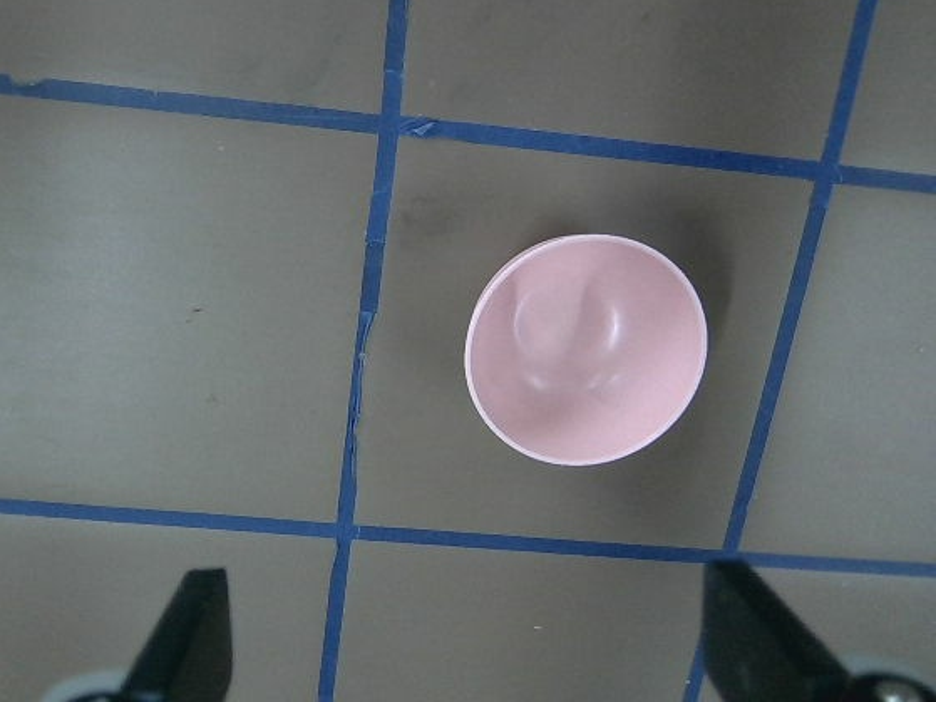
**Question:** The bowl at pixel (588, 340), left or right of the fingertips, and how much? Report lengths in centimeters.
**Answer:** 8.8 cm to the right

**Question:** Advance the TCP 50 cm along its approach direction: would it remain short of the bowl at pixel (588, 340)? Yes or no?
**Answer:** no

